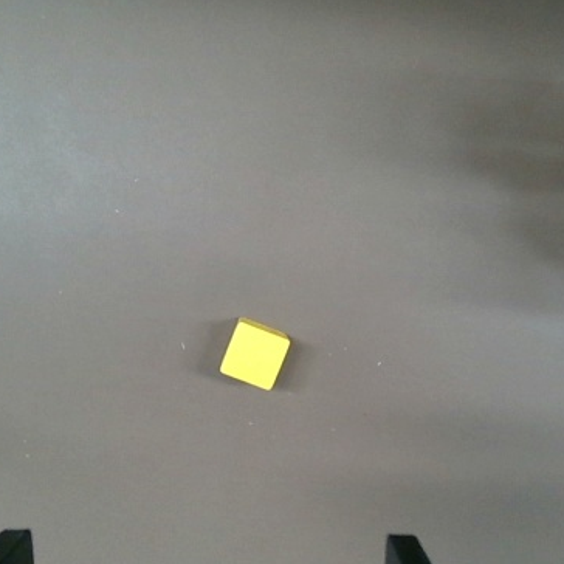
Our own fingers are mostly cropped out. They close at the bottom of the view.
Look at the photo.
Relative to the TCP, is the yellow block near (256,350) off to the right? (yes/no)
Answer:
yes
Tell me the distance from the viewpoint to the yellow block near (256,350). I need it in mm.
Answer:
539 mm, roughly.
